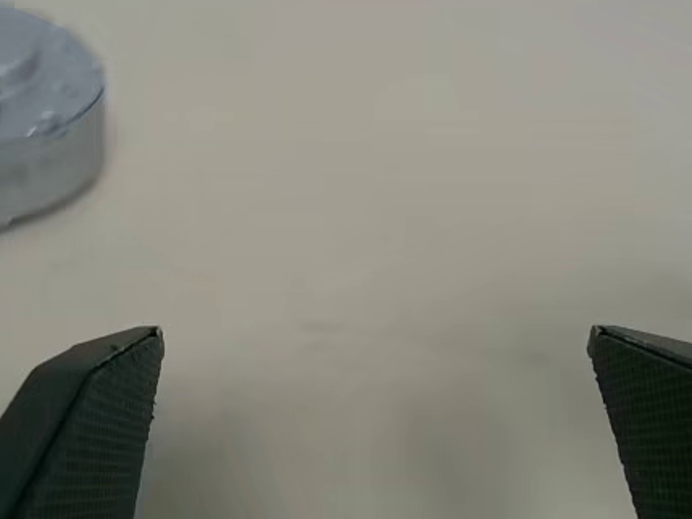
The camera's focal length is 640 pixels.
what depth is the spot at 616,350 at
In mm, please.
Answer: 96 mm
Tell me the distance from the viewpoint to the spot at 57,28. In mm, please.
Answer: 200 mm
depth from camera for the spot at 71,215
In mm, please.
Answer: 184 mm
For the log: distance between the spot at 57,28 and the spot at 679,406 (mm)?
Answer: 201 mm
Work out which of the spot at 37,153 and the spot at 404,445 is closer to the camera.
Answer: the spot at 404,445
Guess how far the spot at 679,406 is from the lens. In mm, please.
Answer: 79 mm
